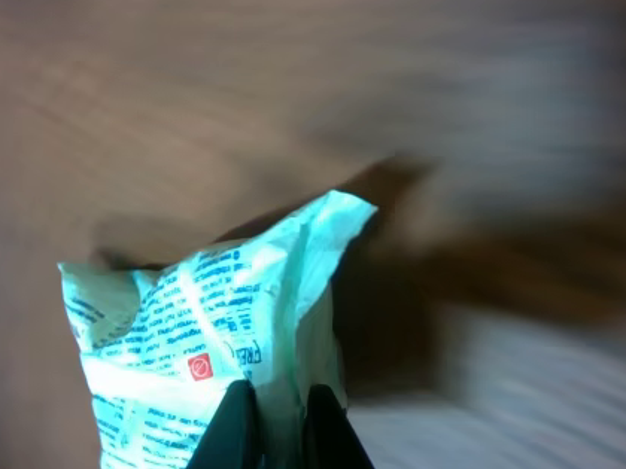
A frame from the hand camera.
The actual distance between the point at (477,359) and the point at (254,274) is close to 2 inches.
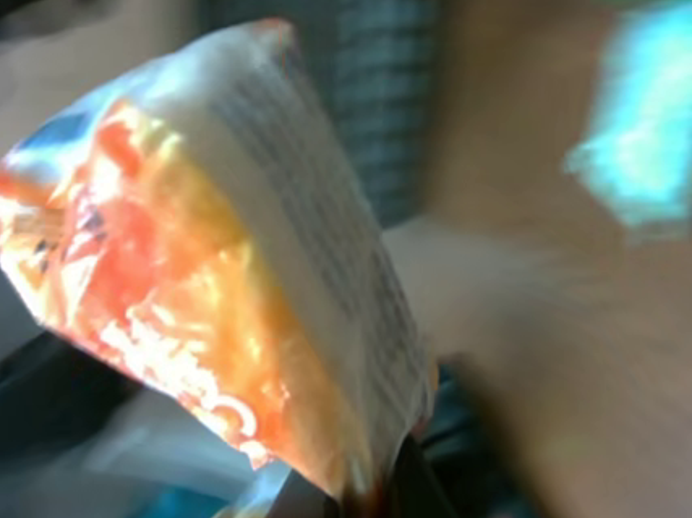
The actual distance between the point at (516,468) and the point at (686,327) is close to 10 inches.
